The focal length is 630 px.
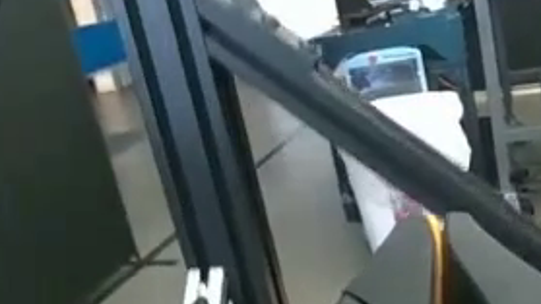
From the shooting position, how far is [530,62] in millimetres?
2650

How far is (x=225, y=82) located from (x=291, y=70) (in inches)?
1.34

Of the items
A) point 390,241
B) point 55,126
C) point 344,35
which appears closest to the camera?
point 390,241

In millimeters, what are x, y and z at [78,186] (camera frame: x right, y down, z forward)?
(-733, 134, 2622)

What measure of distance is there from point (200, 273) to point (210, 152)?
6.2 centimetres

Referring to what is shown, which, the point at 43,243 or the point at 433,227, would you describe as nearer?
the point at 433,227

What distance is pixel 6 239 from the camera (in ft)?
7.577

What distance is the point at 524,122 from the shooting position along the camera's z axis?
2.279 metres

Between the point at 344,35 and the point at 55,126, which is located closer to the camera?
the point at 344,35

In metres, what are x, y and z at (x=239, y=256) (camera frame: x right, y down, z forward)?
(-0.013, 0.049, 0.304)

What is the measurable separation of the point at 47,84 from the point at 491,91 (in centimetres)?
166.8

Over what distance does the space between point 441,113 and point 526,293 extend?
1.855m

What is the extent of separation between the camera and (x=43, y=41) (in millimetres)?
2566

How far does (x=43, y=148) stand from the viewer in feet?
8.177

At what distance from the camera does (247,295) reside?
1.002 feet

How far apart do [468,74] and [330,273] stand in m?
0.863

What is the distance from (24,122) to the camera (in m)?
2.436

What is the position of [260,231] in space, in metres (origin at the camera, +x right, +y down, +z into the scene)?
(-0.003, 0.038, 0.306)

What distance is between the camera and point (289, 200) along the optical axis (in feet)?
10.155

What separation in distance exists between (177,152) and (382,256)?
0.712 ft

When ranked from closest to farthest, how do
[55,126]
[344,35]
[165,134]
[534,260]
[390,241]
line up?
[390,241] < [534,260] < [165,134] < [344,35] < [55,126]

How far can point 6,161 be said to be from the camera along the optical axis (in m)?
2.346

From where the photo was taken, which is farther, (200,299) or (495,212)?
(200,299)
